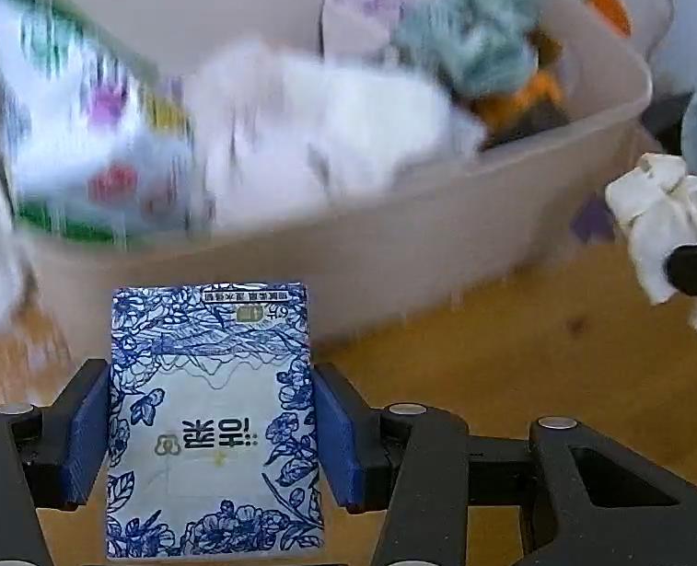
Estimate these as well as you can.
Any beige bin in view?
yep

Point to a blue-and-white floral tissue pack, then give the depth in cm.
(212, 422), 12.5 cm

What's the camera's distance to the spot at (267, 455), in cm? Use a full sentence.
Along the camera's viewing axis, the spot at (267, 455) is 12.5 cm out.

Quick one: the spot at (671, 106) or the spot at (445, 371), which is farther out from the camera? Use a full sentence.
Of the spot at (445, 371) and the spot at (671, 106), the more remote from the camera is the spot at (671, 106).

